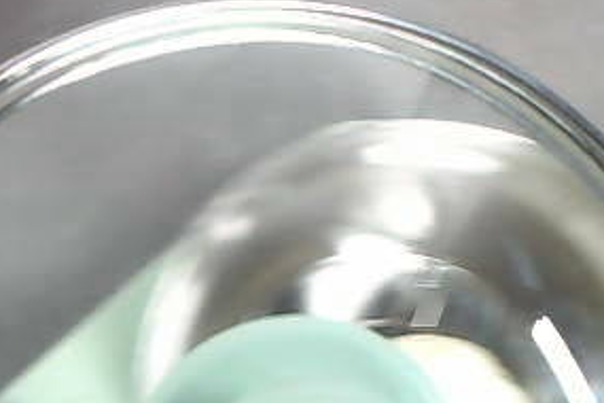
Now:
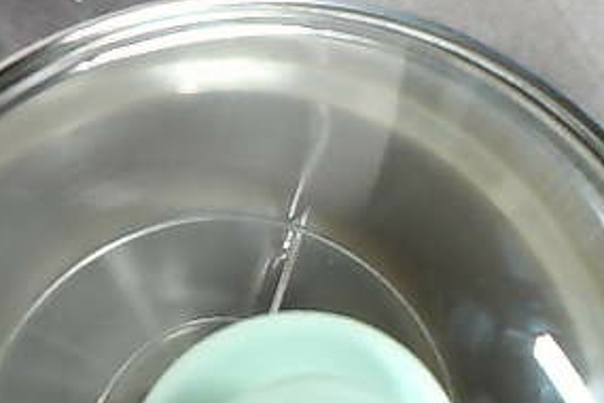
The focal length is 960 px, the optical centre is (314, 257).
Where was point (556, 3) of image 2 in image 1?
out of view
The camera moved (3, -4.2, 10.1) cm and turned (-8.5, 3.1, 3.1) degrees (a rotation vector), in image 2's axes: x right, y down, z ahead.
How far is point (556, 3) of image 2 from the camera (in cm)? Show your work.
Match in image 1: out of view, so can't triangulate
Depth by eye ≈ 33.8 cm
